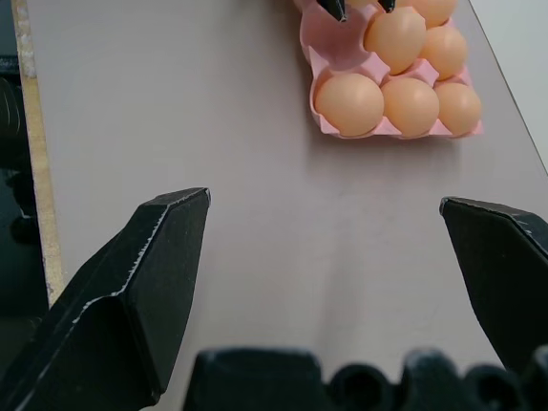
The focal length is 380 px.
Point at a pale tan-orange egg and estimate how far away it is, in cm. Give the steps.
Location: (348, 100)
Endpoints: (328, 80), (376, 125)
Size in pixels = sqrt((376 - 328)^2 + (125 - 80)^2) = 66 px
Actual size: about 3.9 cm
Distance from the camera = focal length * actual size / size in pixels = 380 * 3.9 / 66 = 22.5 cm
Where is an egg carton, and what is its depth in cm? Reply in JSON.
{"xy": [331, 43], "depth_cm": 24.4}
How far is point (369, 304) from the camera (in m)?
0.211
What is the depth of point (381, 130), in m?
0.229
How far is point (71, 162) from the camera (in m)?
0.187
